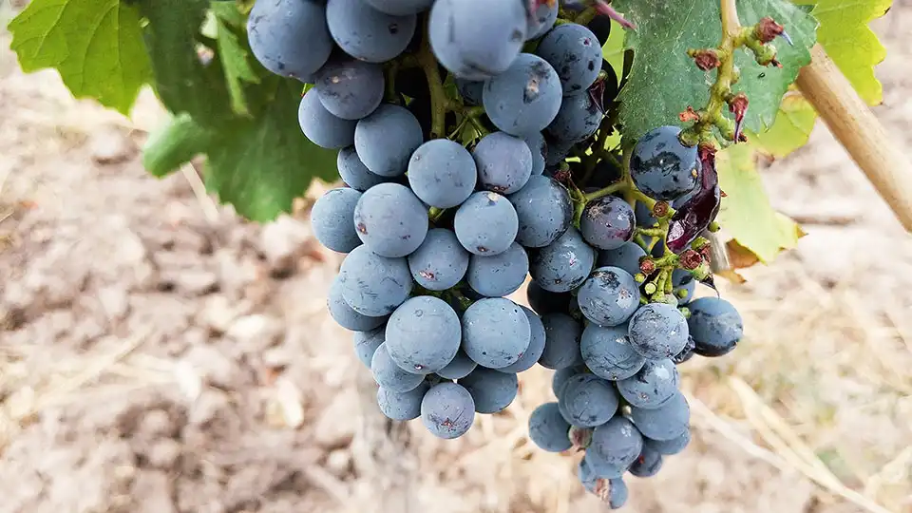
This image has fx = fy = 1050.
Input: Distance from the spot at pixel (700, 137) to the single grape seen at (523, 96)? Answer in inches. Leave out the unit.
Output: 1.4
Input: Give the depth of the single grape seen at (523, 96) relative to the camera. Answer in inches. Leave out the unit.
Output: 6.8
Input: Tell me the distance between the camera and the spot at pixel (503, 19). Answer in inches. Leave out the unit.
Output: 5.9
